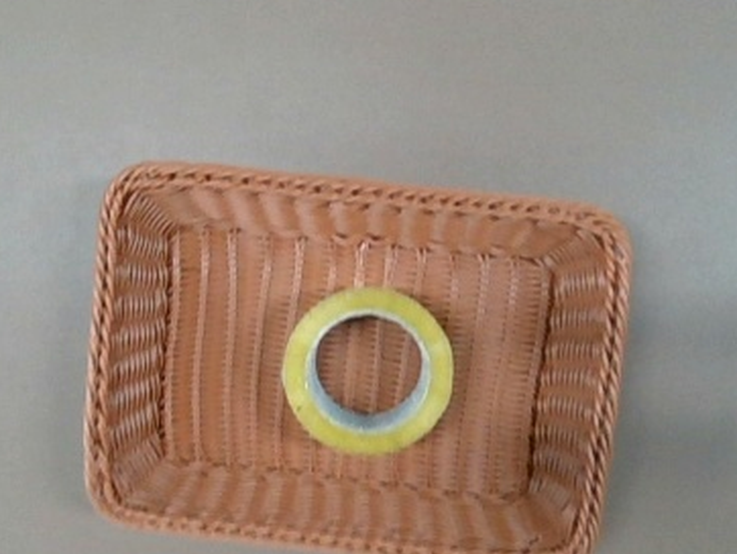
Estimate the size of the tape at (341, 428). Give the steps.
True span ≈ 11.2 cm
Opposite edges: (284, 370), (452, 370)
Span in pixels = 452 − 284 = 168 px
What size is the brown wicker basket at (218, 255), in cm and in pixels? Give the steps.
True span ≈ 34.4 cm
Opposite edges: (92, 341), (616, 395)
Span in pixels = √((616 − 92)² + (395 − 341)²) = 527 px
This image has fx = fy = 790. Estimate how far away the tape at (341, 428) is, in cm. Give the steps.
Distance from the camera = focal length × true span ÷ span in pixels = 790 × 11.2 ÷ 168 = 52.7 cm
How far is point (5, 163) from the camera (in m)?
0.577
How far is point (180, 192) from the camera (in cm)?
52.3
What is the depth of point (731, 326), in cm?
56.2
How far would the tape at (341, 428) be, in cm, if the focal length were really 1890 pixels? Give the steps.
Distance from the camera = focal length × true span ÷ span in pixels = 1890 × 11.2 ÷ 168 = 126.0 cm
